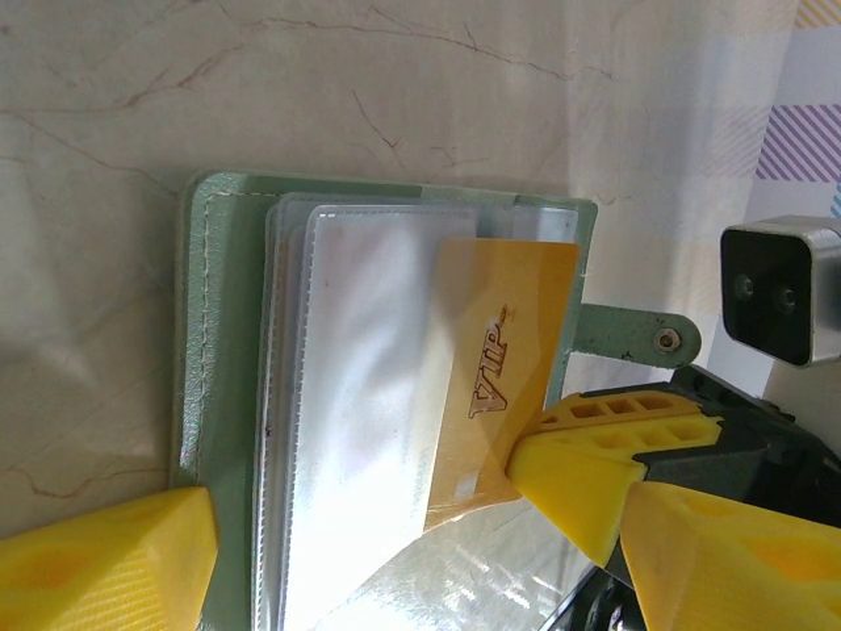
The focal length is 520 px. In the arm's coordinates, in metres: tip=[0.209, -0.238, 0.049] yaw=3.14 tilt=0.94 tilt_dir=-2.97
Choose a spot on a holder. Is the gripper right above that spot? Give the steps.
Holder: at (217, 395)
Going straight down, the gripper lands at: (333, 471)
Error right in the image ~ -0.018 m
Error up in the image ~ 0.022 m
Image right, in the arm's axes = (cos(yaw), sin(yaw)) = (cos(3.14), sin(3.14)) = (-1.000, 0.002)
Image up, in the arm's axes = (-sin(yaw), cos(yaw)) = (-0.002, -1.000)
Move = error right * image right + error up * image up = -0.018 * (-1.000, 0.002) + 0.022 * (-0.002, -1.000) = (0.018, -0.022) m
Goal = tip + move = (0.209, -0.238) + (0.018, -0.022) = (0.227, -0.260) m
Distance to move = sqrt(0.018**2 + (-0.022)**2) = 0.028 m
Lined up (within 0.02 m)? 0.028 >= 0.02, so no
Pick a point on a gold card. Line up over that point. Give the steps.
Gold card: at (506, 355)
Going straight down, the gripper lands at: (333, 471)
Error right in the image ~ 0.062 m
Error up in the image ~ 0.006 m
Image right, in the arm's axes = (cos(yaw), sin(yaw)) = (cos(3.14), sin(3.14)) = (-1.000, 0.002)
Image up, in the arm's axes = (-sin(yaw), cos(yaw)) = (-0.002, -1.000)
Move = error right * image right + error up * image up = 0.062 * (-1.000, 0.002) + 0.006 * (-0.002, -1.000) = (-0.062, -0.006) m
Goal = tip + move = (0.209, -0.238) + (-0.062, -0.006) = (0.147, -0.244) m
Distance to move = sqrt((-0.062)**2 + (-0.006)**2) = 0.062 m
Lined up to begin with (within 0.02 m)? 0.062 >= 0.02, so no
